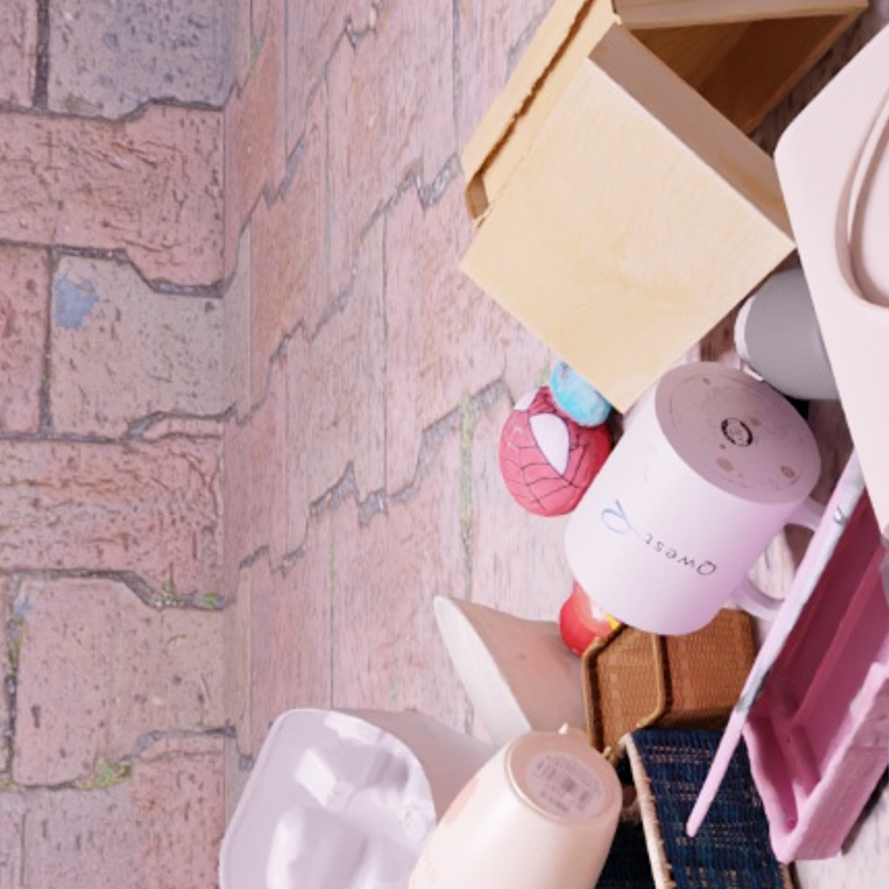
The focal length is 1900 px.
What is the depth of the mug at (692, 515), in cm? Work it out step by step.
Opposite edges: (773, 388), (595, 613)
Real size ≈ 13.1 cm
Size in pixels = √((773 - 595)² + (613 - 388)²) = 287 px
Distance from the camera = focal length × real size / size in pixels = 1900 × 13.1 / 287 = 86.7 cm
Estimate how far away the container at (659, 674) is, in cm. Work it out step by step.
Opposite edges: (581, 673), (758, 644)
Real size ≈ 9.3 cm
Size in pixels = √((758 - 581)² + (673 - 644)²) = 179 px
Distance from the camera = focal length × real size / size in pixels = 1900 × 9.3 / 179 = 98.7 cm
